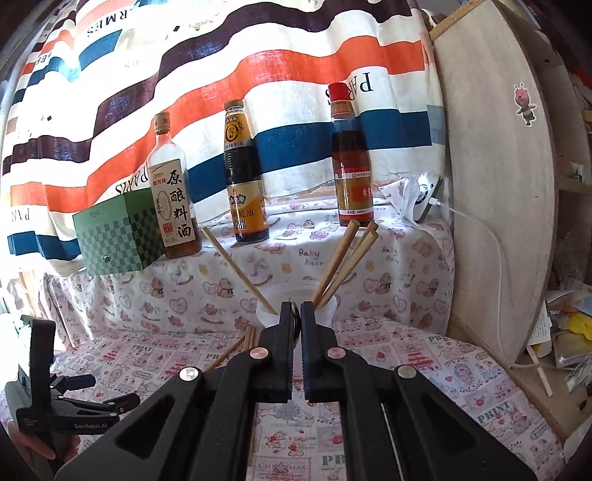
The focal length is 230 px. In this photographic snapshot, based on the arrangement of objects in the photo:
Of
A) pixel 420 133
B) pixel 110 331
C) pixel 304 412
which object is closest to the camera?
pixel 304 412

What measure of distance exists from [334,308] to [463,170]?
0.28 meters

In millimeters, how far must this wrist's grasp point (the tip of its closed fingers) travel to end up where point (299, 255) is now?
213

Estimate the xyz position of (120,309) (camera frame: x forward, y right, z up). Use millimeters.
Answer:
(359, -371, -126)

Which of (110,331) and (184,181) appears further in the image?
(110,331)

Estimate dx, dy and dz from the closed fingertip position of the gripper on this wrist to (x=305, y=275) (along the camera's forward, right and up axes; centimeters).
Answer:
(22.0, 1.2, -0.3)

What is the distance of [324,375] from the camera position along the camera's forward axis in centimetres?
7.2

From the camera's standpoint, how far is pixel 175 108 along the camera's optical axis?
31.5 cm

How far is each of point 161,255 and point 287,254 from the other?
0.25 m

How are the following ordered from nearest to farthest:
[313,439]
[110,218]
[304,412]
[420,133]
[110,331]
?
[313,439] < [304,412] < [110,218] < [420,133] < [110,331]

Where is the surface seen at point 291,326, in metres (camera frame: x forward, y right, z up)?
(0.102, -0.002, -0.036)

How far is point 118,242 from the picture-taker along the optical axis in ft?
0.99

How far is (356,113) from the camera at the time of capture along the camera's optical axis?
1.070 feet

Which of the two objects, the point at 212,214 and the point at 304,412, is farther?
the point at 212,214

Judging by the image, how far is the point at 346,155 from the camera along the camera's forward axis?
0.34 m

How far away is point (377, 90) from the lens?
0.27 metres

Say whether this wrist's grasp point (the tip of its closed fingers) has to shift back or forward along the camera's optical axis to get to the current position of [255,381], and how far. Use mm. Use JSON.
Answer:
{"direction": "back", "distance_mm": 60}

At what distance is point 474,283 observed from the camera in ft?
0.89

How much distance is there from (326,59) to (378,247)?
1.191ft

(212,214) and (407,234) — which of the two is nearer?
(407,234)

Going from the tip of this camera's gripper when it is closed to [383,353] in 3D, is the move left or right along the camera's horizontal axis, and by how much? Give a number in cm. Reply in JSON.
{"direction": "right", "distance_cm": 12.2}

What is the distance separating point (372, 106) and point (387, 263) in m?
0.26

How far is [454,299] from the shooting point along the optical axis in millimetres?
328

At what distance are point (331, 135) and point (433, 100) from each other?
0.625ft

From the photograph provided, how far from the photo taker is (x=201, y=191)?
385mm

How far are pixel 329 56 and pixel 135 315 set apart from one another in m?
0.63

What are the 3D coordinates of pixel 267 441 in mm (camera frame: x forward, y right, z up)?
(171, -30, -199)
